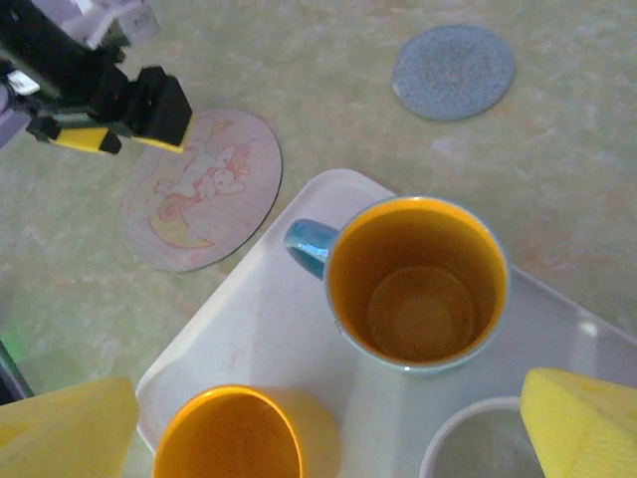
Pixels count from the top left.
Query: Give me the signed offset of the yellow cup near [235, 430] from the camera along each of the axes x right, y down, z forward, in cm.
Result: (-5.9, 13.1, 26.4)
